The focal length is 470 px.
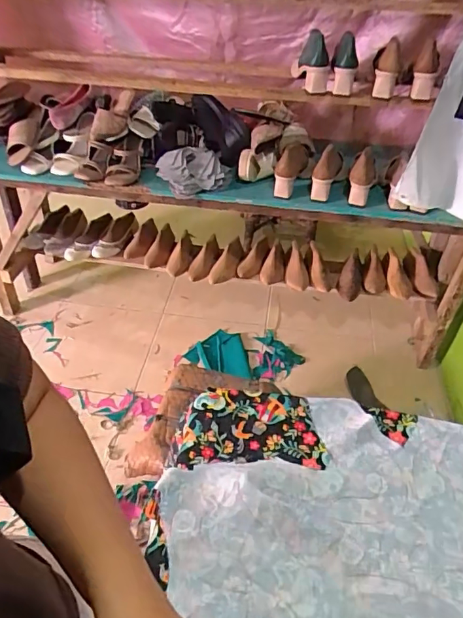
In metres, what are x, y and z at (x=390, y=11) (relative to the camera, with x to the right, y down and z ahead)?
(0.382, -0.713, 1.131)

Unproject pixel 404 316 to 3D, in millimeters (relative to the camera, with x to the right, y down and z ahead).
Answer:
(624, 27, 1702)

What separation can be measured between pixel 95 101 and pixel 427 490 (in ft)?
4.284

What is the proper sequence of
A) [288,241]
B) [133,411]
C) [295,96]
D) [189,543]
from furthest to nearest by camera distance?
1. [288,241]
2. [133,411]
3. [295,96]
4. [189,543]

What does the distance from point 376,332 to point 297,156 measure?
791 millimetres

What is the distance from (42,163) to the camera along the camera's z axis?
1.344 meters

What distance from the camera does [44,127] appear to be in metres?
1.371

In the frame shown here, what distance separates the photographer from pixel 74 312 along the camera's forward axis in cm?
174.8

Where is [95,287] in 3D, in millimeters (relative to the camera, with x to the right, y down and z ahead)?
(-549, -86, 1909)

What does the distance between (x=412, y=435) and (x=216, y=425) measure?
26.9cm

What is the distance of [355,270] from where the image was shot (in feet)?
5.159

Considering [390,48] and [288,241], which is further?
[288,241]

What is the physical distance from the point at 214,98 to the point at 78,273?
98.4 cm

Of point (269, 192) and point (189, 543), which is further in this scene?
point (269, 192)

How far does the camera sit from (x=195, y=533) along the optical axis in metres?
0.537

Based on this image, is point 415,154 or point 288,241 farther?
point 288,241

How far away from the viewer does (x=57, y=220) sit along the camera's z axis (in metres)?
1.767

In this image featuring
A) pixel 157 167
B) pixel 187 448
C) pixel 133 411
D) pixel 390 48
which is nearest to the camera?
pixel 187 448

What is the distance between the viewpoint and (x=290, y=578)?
0.512 metres

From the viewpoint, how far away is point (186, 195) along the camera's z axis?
1288mm

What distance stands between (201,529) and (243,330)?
123.5 cm

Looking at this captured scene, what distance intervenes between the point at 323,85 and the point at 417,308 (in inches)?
34.48

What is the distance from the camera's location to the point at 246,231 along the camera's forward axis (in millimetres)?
2083
